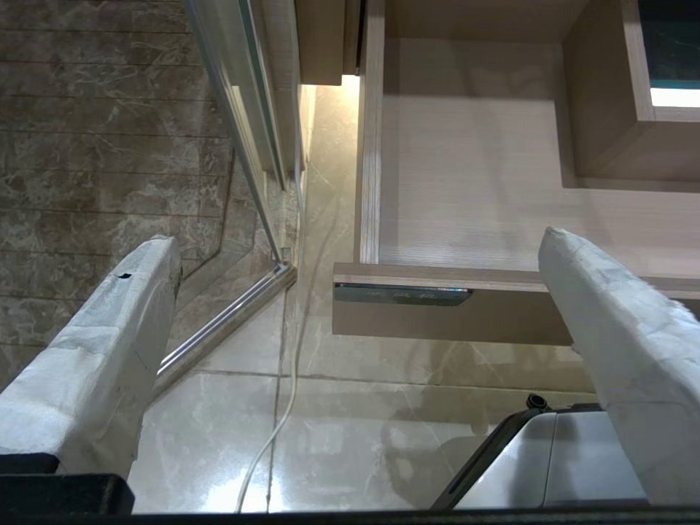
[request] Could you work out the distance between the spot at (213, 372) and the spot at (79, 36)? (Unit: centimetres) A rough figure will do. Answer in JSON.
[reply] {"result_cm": 43}
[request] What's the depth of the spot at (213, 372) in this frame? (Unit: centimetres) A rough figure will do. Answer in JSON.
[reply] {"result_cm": 42}
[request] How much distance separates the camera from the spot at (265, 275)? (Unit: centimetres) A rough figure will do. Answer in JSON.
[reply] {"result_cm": 44}
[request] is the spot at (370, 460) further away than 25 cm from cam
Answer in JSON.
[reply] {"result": true}
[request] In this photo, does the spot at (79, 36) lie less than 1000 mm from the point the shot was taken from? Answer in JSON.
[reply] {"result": true}
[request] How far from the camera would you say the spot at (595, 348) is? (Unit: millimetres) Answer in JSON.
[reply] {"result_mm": 106}
